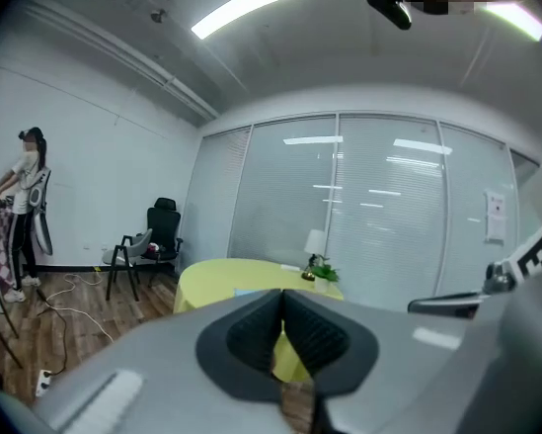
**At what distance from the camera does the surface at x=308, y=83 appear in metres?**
Maybe 1.56 m.

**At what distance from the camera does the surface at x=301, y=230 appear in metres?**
Maybe 1.41 m.

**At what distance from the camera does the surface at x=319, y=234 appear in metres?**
Maybe 1.07 m.

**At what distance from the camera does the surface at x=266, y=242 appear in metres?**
Maybe 1.55 m.

